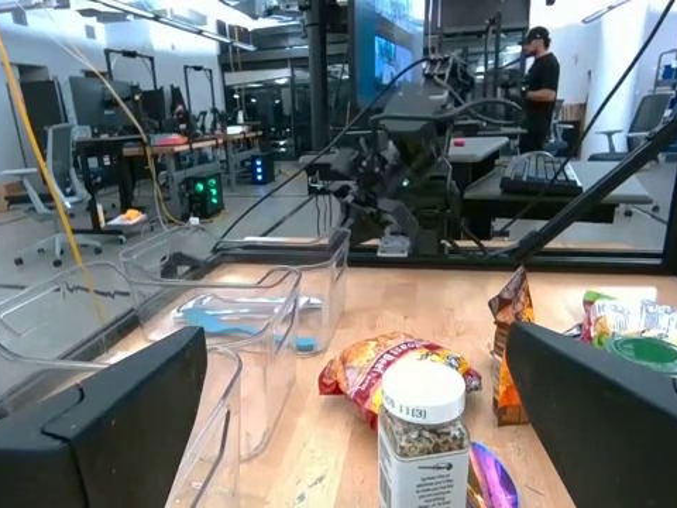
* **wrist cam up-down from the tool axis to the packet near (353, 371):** 178 millimeters down.
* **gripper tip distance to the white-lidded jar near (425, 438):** 159 millimeters.
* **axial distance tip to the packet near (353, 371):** 252 millimeters.
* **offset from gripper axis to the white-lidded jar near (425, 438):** 49 millimeters right, 115 millimeters down.
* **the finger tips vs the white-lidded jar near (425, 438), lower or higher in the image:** Higher.
